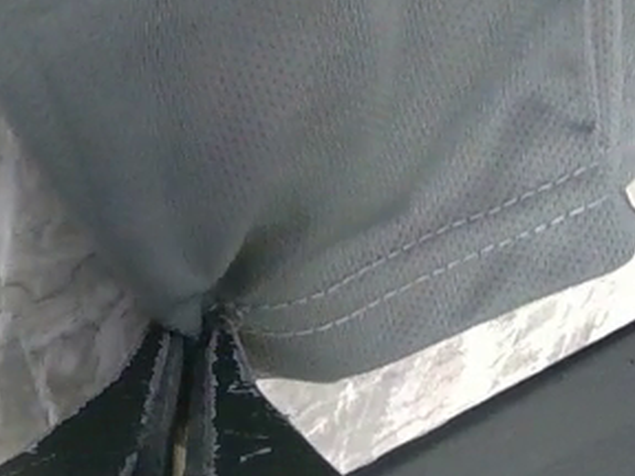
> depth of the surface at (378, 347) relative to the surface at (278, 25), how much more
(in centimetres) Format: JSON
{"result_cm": 3.8}
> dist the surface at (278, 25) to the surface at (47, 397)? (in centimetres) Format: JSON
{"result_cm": 7.2}
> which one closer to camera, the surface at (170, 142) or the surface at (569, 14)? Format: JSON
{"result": "surface at (170, 142)"}
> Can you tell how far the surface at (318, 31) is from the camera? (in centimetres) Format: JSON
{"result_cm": 13.1}
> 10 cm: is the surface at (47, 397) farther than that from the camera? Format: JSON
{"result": true}
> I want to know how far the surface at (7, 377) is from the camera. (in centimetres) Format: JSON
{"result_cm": 13.6}
